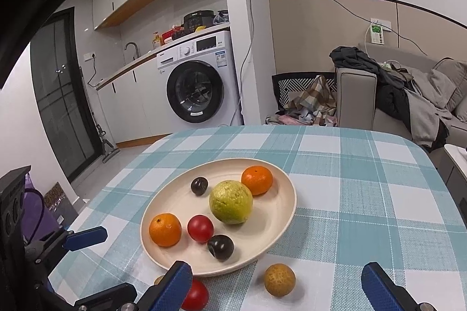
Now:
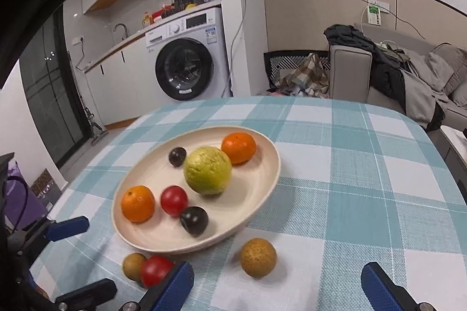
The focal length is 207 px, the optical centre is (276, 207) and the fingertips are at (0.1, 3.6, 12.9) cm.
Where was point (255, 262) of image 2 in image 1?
[278, 284]
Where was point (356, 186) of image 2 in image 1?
[362, 214]
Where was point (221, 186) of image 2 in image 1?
[244, 217]
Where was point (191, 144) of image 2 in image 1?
[211, 174]
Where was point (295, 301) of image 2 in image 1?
out of view
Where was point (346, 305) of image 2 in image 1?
out of view
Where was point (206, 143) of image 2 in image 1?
[225, 173]
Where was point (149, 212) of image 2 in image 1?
[177, 238]
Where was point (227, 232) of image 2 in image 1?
[252, 259]
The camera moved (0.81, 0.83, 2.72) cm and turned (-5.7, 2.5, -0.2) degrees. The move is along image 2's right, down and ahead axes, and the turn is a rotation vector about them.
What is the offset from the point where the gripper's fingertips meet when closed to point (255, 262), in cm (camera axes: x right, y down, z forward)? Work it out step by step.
Match in image 1: (278, 284)
Lens distortion: small
Corrected for the turn = (278, 284) rotated by (5.7, -2.5, 0.2) degrees = (269, 261)
Parallax in x = 269 - 255 = 14 px
Pixels from centre = 269 - 276 = -7 px
Depth = (focal length * move right - pixels from centre * move ahead) / parallax = (207 * 0.81 - (-7) * 2.72) / 14 = (167.67 - (-19.04)) / 14 = 186.71 / 14 = 13.3 cm
Right of the camera = (x - centre x) * depth / focal length = (255 - 276) * 13.3 / 207 = -1.3 cm
Down from the camera = (y - centre y) * depth / focal length = (262 - 207) * 13.3 / 207 = 3.5 cm
From the fingertips = (right, down, depth) - fingertips = (-1.3, 3.5, 13.3) - (0.1, 3.6, 12.9) = (-1.4, -0.1, 0.4) cm
If I closed now, would that point be between the fingertips? yes
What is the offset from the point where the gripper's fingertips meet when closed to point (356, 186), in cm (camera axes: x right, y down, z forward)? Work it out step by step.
Match in image 1: (362, 214)
Lens distortion: small
Corrected for the turn = (362, 214) rotated by (5.7, -2.5, 0.2) degrees = (352, 194)
Parallax in y = 194 - 186 = 8 px, too small to triangulate
Depth by eye: about 20.6 cm
Right of the camera: about 8.4 cm
Down from the camera: about -2.2 cm
From the fingertips = (right, down, depth) - fingertips = (8.4, -2.2, 20.6) - (0.1, 3.6, 12.9) = (8.3, -5.8, 7.7) cm
If I closed now, would that point be between the fingertips? no
